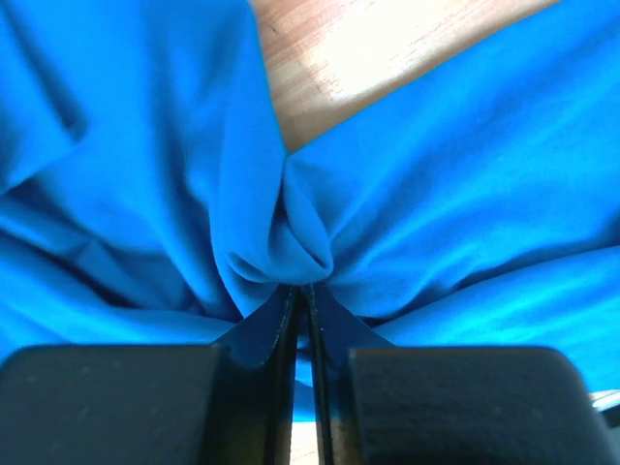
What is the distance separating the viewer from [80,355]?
0.03m

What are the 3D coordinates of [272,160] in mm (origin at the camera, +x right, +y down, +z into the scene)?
(-10, -22, 115)

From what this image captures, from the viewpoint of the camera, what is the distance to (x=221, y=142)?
0.377 feet

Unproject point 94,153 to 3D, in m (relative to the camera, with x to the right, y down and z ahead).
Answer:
(-0.067, -0.024, 0.117)

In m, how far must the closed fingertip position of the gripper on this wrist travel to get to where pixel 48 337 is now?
0.10

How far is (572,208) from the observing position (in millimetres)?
130

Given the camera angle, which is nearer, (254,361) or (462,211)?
(254,361)

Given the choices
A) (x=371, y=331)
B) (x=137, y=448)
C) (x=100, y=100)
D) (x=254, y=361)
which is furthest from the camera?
(x=100, y=100)

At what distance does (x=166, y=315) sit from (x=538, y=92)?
147 millimetres

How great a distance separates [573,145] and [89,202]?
16.0 cm

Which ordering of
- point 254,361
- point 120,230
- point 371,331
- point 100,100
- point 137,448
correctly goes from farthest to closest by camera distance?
1. point 120,230
2. point 100,100
3. point 371,331
4. point 254,361
5. point 137,448

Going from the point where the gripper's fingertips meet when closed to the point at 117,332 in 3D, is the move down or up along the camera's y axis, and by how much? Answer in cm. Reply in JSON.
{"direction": "down", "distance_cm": 1.9}

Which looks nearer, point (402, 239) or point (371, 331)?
point (371, 331)

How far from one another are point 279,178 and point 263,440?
0.243 feet

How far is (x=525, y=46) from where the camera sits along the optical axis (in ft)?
0.35

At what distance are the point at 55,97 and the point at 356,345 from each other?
0.359 ft

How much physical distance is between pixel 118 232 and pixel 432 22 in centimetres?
12.1

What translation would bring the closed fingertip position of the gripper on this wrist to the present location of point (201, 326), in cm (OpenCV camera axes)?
(-3.9, 1.6, -0.6)

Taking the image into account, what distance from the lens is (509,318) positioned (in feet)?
0.47

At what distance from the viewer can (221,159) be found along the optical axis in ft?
0.38

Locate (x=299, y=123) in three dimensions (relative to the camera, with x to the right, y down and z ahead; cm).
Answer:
(-0.2, -3.5, 12.1)

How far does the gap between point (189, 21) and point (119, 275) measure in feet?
0.29

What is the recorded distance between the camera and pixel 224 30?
10.1cm

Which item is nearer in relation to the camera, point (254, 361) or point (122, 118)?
point (254, 361)

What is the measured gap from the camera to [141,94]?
0.11 metres

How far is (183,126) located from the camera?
0.12 m

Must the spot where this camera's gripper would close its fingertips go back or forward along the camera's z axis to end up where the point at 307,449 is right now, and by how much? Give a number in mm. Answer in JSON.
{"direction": "forward", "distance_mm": 57}
